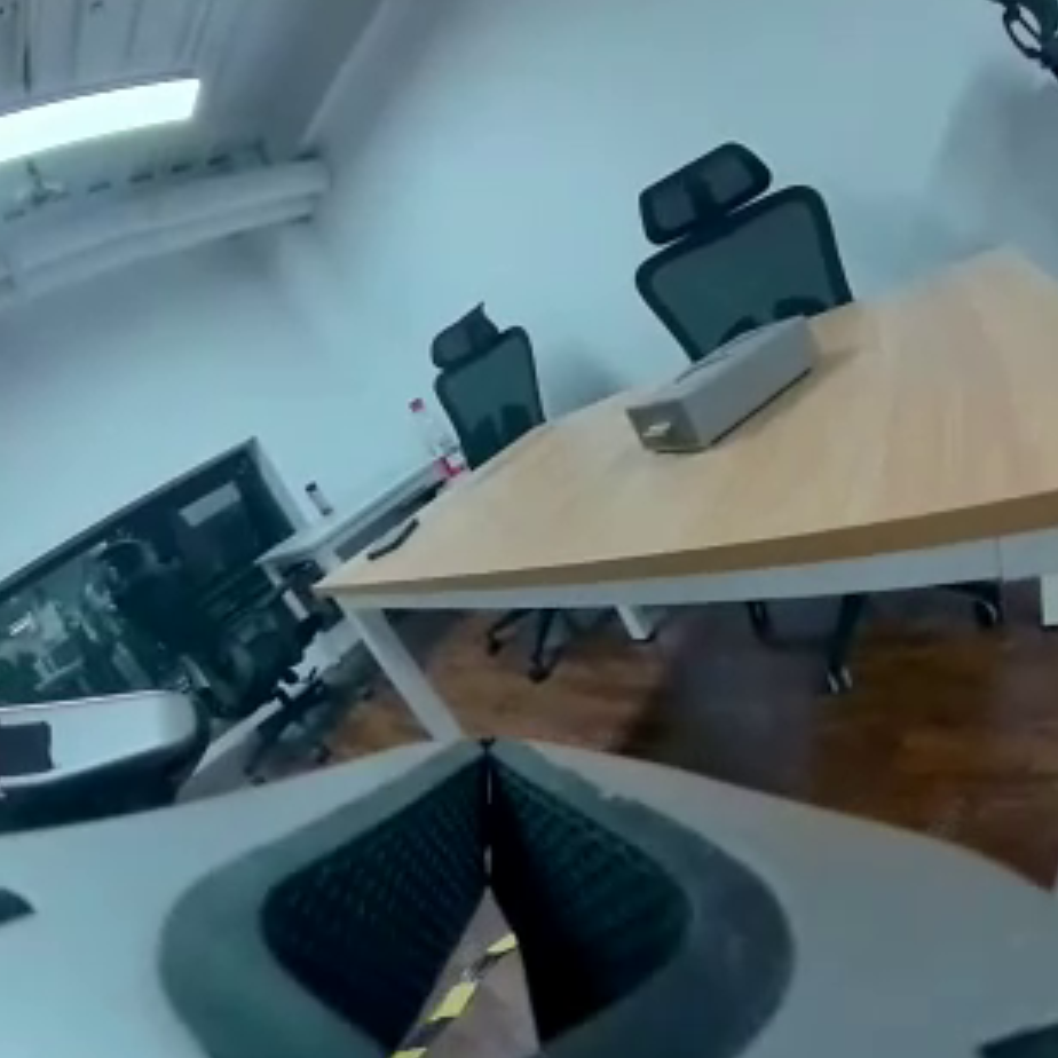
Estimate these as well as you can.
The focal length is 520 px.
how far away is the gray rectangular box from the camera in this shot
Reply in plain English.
559 mm or so.
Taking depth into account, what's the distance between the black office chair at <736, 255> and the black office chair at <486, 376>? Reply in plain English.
approx 1036 mm
